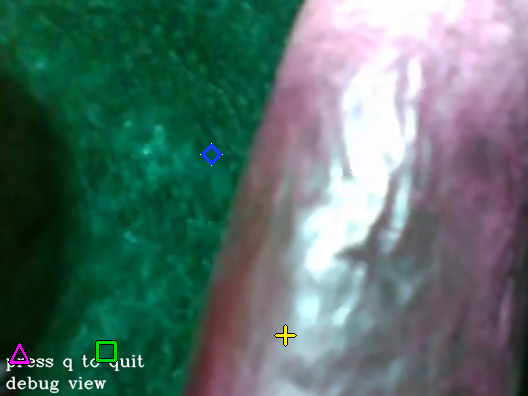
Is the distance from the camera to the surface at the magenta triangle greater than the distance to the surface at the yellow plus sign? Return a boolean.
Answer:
true
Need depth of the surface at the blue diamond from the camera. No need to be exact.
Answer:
approx. 137mm
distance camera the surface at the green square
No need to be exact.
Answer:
approx. 141mm
